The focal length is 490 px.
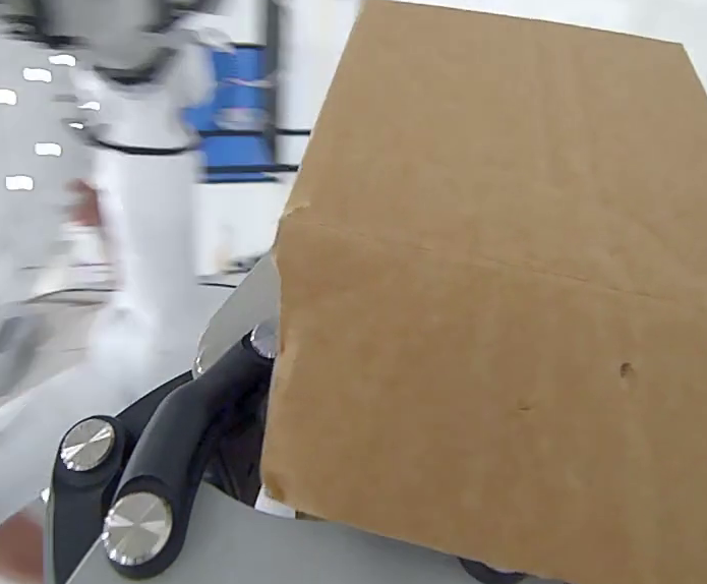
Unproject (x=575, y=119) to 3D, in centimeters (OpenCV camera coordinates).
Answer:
(4.0, -3.1, 8.7)

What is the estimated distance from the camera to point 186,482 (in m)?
0.068

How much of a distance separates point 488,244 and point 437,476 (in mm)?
30

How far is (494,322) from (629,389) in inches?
0.70

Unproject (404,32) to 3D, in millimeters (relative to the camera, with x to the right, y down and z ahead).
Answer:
(10, -58, 102)

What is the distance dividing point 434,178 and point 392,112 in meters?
0.018

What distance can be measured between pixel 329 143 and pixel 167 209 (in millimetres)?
393

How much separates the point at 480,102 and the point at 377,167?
2.8 cm

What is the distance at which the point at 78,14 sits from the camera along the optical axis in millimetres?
238

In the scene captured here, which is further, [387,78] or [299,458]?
[387,78]

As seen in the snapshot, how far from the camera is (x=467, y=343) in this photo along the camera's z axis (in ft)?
0.208

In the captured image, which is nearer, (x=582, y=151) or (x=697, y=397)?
(x=697, y=397)

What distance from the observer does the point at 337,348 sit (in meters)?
0.063

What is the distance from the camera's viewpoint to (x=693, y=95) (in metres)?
0.093

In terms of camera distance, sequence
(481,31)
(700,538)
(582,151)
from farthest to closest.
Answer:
1. (481,31)
2. (582,151)
3. (700,538)

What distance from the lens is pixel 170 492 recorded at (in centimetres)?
6.5

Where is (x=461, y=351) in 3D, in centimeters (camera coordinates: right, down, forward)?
(1.2, 0.7, 6.3)

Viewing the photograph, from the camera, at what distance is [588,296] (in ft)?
0.217

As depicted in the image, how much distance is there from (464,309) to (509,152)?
3.3 cm

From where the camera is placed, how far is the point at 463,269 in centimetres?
6.7

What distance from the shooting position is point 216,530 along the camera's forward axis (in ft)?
0.208

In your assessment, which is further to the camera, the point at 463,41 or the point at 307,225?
the point at 463,41

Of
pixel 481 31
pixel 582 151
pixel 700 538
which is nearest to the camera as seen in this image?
pixel 700 538
